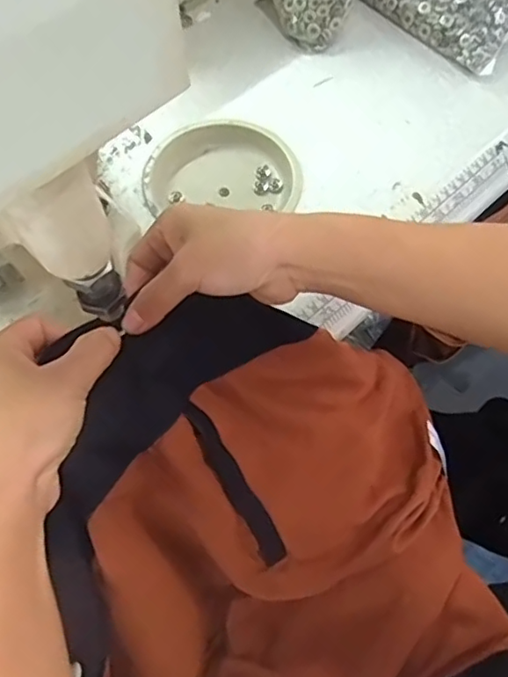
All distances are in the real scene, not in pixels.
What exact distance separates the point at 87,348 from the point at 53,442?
2.26 inches

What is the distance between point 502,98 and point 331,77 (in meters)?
0.150

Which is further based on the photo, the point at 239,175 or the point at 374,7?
the point at 374,7

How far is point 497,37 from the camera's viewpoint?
20.17 inches

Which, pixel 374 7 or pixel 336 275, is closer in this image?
pixel 336 275

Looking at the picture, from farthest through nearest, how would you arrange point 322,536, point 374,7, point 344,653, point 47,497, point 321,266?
point 374,7 > point 344,653 > point 322,536 > point 321,266 > point 47,497

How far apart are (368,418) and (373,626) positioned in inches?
6.20

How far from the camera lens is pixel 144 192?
0.471 m

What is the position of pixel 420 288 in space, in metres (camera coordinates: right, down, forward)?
(0.092, -0.027, 0.326)

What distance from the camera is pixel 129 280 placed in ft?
1.255

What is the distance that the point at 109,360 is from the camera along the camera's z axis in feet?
1.124

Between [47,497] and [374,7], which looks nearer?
[47,497]

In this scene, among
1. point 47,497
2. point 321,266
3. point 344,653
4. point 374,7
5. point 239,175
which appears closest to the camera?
point 47,497

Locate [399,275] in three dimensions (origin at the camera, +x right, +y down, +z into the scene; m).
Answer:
(0.080, -0.034, 0.325)

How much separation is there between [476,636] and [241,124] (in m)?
0.442

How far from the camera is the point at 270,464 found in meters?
0.390

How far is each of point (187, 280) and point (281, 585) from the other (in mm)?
215

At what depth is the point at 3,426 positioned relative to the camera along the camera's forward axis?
0.286 meters

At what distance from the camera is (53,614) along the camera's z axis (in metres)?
0.284

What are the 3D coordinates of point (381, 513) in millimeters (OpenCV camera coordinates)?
(98, 134, 455)

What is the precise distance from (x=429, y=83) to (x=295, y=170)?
0.149 meters

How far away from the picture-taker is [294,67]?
0.525m

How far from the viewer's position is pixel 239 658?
44.4 centimetres
